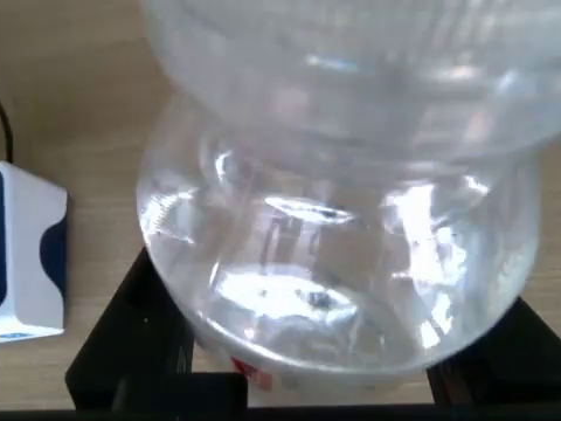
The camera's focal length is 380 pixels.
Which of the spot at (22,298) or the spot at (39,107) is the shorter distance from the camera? spot at (22,298)
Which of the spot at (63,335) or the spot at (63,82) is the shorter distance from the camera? spot at (63,335)
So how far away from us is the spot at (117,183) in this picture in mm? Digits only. 296
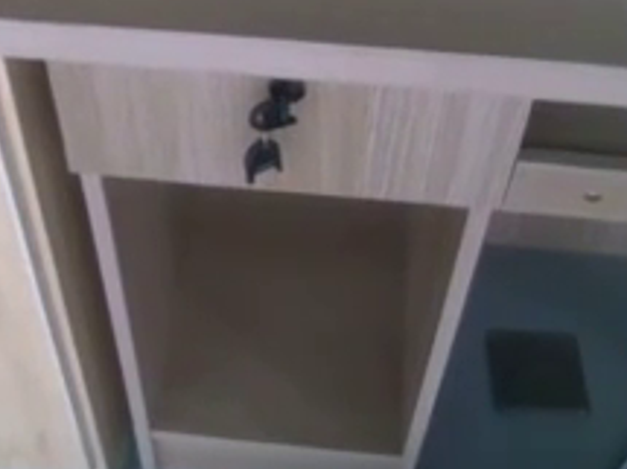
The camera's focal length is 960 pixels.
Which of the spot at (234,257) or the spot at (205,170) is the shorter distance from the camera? spot at (205,170)
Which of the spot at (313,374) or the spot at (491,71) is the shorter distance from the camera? spot at (491,71)
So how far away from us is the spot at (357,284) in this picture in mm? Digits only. 1128
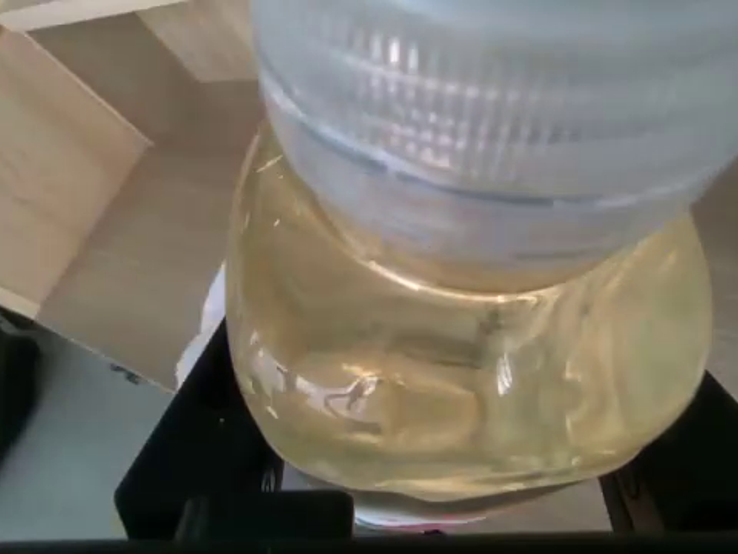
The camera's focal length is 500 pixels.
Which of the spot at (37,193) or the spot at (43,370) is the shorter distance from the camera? spot at (37,193)
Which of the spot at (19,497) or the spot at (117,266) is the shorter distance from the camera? spot at (117,266)
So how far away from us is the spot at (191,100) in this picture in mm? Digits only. 858
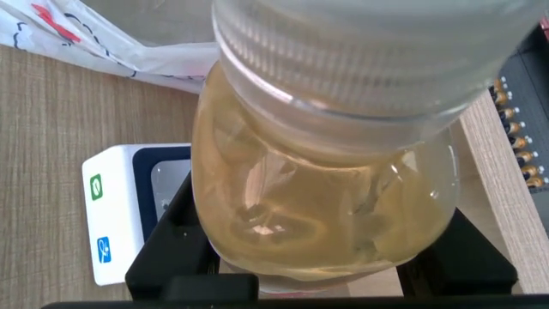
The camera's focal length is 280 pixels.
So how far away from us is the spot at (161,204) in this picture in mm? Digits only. 201
